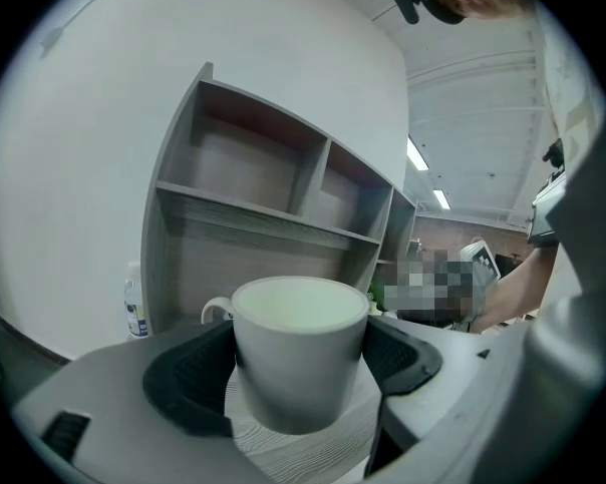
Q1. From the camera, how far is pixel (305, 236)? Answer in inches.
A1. 19.1 in from the camera.

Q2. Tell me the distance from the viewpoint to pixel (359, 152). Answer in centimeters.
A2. 55.7 cm, roughly.

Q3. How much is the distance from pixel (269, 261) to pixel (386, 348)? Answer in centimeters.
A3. It comes to 41.8 cm.

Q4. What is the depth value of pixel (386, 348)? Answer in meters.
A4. It's about 0.058 m away.

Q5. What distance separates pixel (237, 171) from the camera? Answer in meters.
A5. Approximately 0.357 m.

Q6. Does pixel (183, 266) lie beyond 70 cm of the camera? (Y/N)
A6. N

